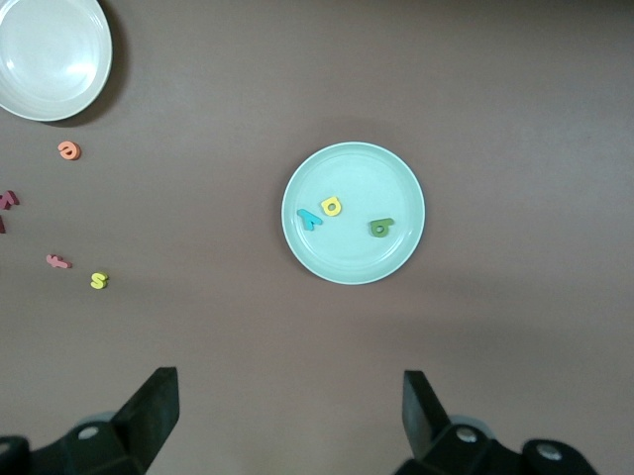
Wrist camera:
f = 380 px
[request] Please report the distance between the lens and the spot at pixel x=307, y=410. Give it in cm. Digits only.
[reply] 60.8
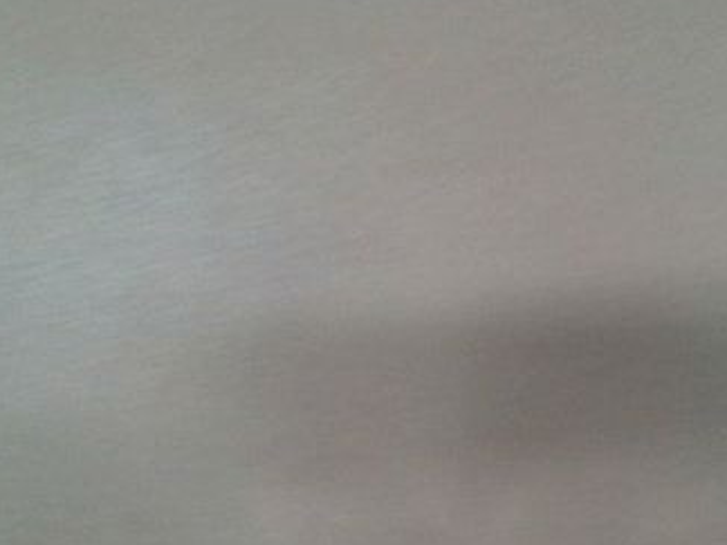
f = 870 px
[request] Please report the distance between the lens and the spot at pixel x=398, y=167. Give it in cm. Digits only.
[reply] 16.2
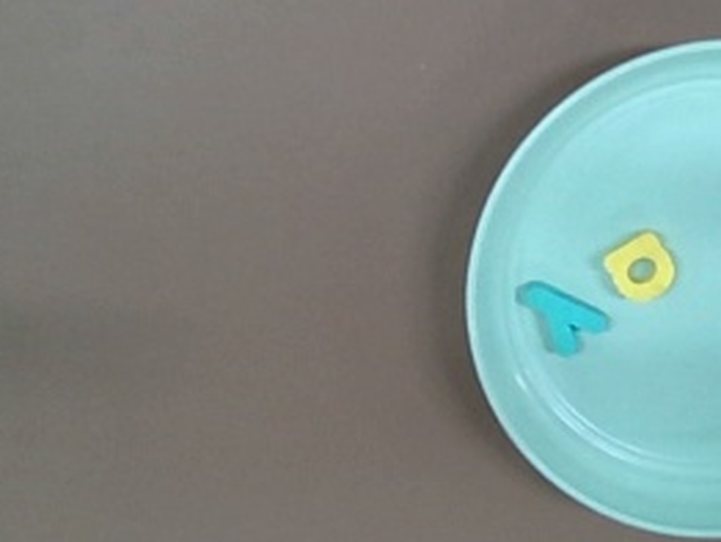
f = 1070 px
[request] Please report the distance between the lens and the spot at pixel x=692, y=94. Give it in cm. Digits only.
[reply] 39.5
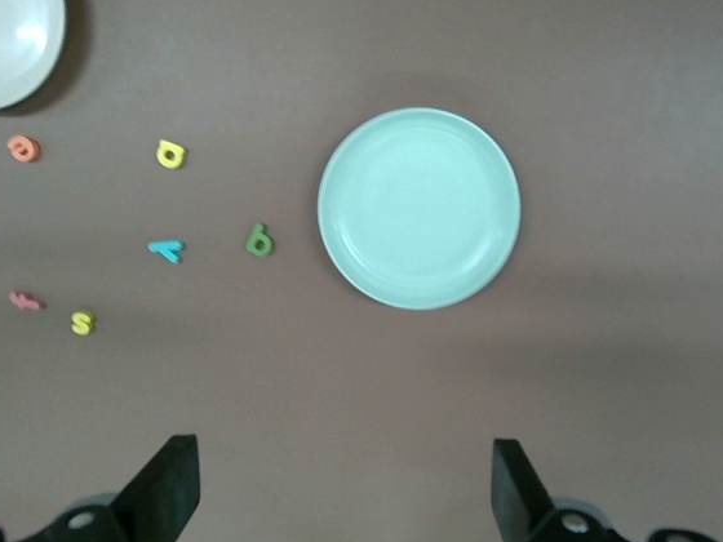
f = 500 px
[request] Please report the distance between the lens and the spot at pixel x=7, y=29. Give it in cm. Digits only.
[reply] 50.4
